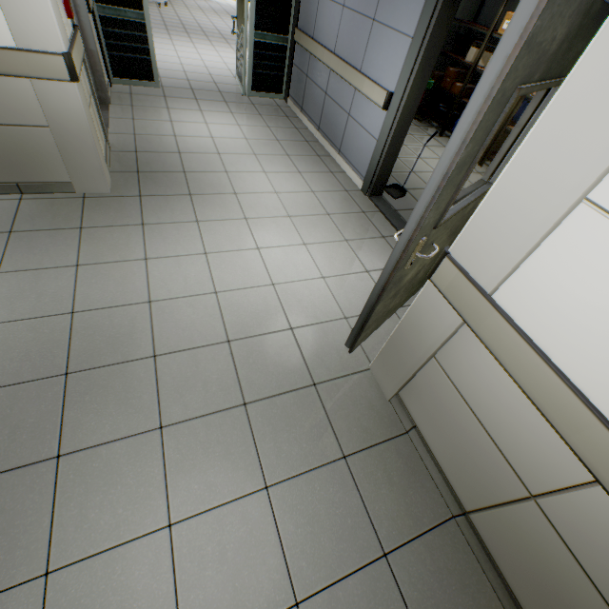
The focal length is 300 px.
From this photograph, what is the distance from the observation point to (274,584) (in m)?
1.45

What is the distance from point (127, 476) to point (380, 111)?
166 inches

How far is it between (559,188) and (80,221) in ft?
11.3

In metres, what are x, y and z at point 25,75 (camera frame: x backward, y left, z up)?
(-2.29, 2.10, 1.72)

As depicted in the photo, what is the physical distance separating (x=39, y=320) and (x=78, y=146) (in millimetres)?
1692

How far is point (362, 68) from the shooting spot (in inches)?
150

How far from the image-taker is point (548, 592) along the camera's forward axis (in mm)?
1336

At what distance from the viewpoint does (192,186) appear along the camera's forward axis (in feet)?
11.5

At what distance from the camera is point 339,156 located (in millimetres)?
4574

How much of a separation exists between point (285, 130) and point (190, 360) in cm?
446

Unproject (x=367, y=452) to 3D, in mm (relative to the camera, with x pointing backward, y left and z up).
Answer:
(-1928, -401, -937)

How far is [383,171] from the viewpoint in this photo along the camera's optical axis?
3.84 m

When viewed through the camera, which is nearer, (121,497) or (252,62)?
(121,497)

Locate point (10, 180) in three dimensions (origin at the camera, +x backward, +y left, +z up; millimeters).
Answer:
(-2791, 2691, 1138)

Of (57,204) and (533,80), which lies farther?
(57,204)

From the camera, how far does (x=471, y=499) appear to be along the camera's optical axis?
1.66 meters

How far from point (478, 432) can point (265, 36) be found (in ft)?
21.8

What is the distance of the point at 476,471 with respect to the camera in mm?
1597

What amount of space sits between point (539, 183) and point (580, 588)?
1.59m

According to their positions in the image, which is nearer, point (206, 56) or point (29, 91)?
point (29, 91)

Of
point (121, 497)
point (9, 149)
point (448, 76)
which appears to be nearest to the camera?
point (121, 497)

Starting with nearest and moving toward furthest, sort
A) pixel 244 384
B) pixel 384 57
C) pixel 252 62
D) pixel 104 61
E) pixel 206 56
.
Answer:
pixel 244 384 < pixel 384 57 < pixel 104 61 < pixel 252 62 < pixel 206 56

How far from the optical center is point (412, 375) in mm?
1897
